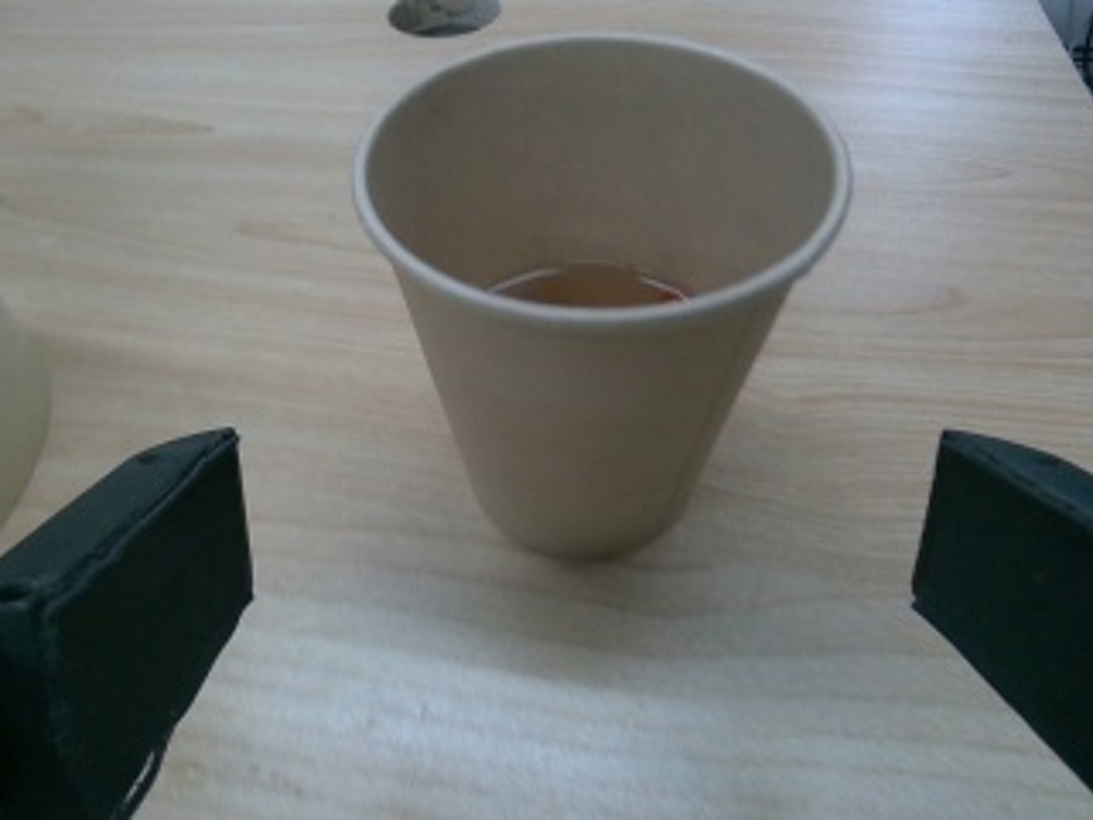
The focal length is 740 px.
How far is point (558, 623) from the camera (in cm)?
15.0
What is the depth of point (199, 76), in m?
0.30
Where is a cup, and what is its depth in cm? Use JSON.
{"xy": [623, 152], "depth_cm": 14.7}
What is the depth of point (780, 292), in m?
0.10
